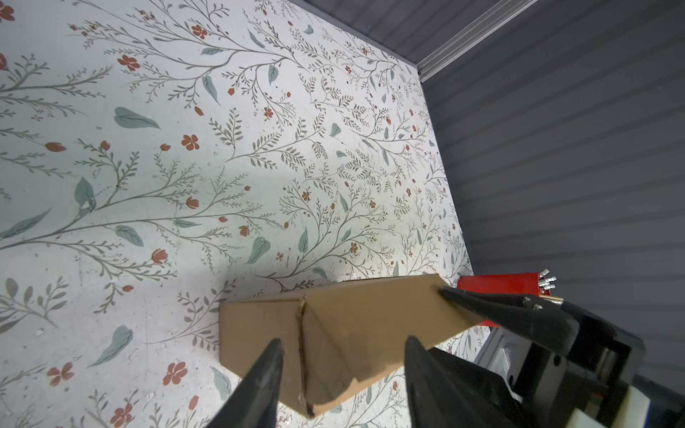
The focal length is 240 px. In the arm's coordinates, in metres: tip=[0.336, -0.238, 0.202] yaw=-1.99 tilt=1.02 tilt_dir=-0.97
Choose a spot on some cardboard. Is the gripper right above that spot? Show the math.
Cardboard: pixel (343, 326)
Going straight down, the gripper lands at: (211, 328)
Gap right in the image ≈ 0.018 m
Gap up in the image ≈ 0.008 m
Image right, in the arm's axes = (cos(yaw), sin(yaw)) = (cos(-1.99), sin(-1.99)) = (-0.407, -0.913)
Image up, in the arm's axes = (-sin(yaw), cos(yaw)) = (0.913, -0.407)
Move = gap right · image right + gap up · image up = 0.018 · (-0.407, -0.913) + 0.008 · (0.913, -0.407) = (0.000, -0.020) m
Target = tip + move = (0.336, -0.238) + (0.000, -0.020) = (0.336, -0.258) m
Distance to move = √(0.000² + (-0.020)²) = 0.02000 m
Lined up (within 0.02 m)? 0.02000 ≥ 0.02, so no
